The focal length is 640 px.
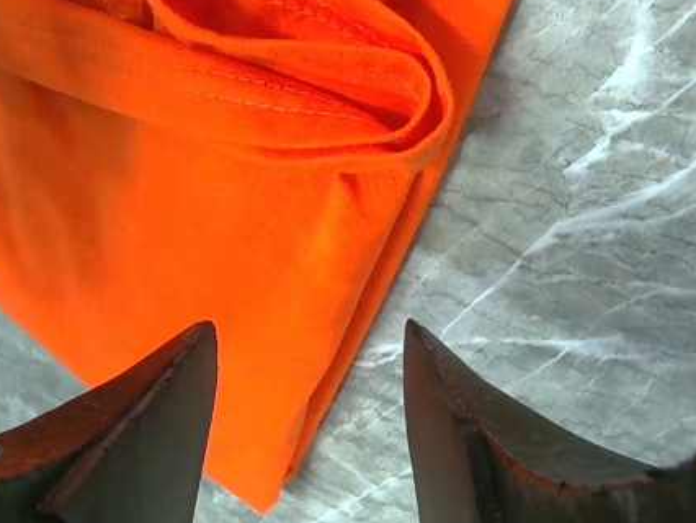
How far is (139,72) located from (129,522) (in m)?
0.125

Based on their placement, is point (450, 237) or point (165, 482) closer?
point (165, 482)

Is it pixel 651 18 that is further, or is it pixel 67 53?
pixel 67 53

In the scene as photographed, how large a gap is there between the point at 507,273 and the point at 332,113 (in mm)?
64

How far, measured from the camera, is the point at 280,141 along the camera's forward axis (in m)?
0.160

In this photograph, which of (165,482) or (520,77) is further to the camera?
(520,77)

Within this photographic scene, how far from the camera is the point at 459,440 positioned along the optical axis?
0.268 ft

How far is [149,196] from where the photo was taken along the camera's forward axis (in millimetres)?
209

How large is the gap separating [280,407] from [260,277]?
46 millimetres

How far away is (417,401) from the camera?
4.70 inches

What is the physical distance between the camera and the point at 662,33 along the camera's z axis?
137 mm

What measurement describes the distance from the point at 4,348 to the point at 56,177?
0.128m

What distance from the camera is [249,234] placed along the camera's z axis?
0.647 ft

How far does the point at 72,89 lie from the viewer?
0.623 feet

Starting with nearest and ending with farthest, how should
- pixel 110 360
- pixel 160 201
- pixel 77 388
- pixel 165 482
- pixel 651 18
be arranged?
pixel 165 482 < pixel 651 18 < pixel 160 201 < pixel 110 360 < pixel 77 388

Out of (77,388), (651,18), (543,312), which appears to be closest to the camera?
(651,18)

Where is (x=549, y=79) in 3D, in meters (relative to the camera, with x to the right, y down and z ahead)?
(0.047, -0.043, 0.151)

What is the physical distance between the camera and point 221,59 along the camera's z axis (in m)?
0.159

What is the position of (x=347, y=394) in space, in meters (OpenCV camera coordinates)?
(0.000, 0.044, 0.214)

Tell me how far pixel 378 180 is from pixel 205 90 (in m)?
0.050

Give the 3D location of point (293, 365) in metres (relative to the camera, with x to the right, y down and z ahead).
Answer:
(-0.018, 0.033, 0.204)

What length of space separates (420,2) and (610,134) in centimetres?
5.4

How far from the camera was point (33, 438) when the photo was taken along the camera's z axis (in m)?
0.081
